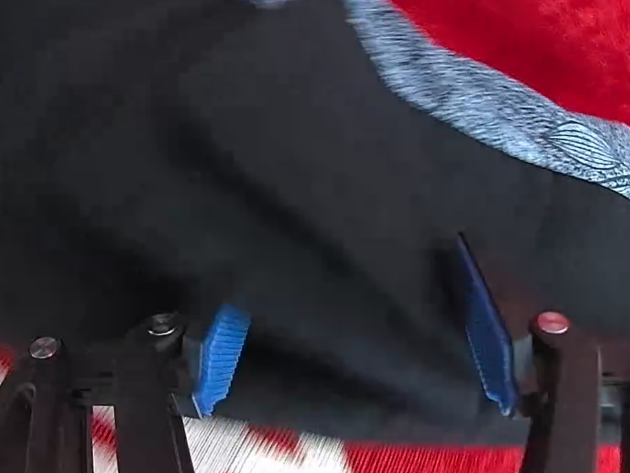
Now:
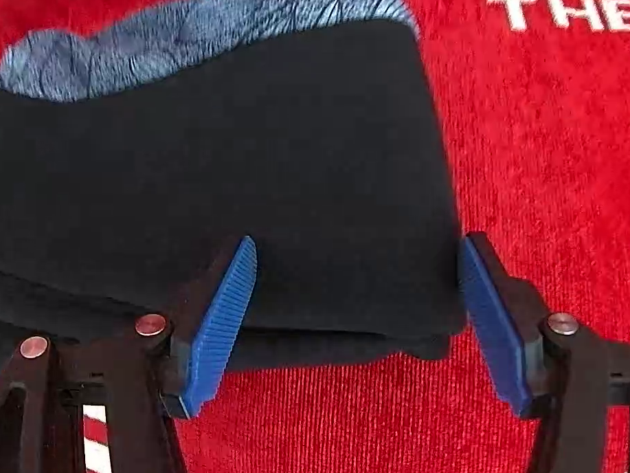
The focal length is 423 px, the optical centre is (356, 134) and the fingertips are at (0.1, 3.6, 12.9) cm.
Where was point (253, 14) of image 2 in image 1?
[614, 169]
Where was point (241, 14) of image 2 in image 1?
[607, 162]
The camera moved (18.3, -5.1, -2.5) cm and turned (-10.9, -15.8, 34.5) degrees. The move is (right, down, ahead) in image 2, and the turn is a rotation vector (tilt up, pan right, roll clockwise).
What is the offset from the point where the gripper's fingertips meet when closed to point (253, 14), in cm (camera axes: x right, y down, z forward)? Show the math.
Match in image 1: (614, 169)
Lens distortion: too large to triangulate
Depth: about 15.7 cm
Right of the camera: about -4.0 cm
Down from the camera: about -4.7 cm
Offset = (right, down, depth) - fingertips = (-4.0, -4.7, 15.7) - (0.1, 3.6, 12.9) = (-4.1, -8.3, 2.8) cm
Would the fingertips close on that exact spot? no
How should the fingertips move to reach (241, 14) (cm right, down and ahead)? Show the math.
Match in image 1: (607, 162)
Lens distortion: too large to triangulate
Depth: about 15.7 cm
Right of the camera: about -4.5 cm
Down from the camera: about -4.7 cm
Offset = (right, down, depth) - fingertips = (-4.5, -4.7, 15.7) - (0.1, 3.6, 12.9) = (-4.6, -8.3, 2.8) cm
Would the fingertips close on that exact spot? no
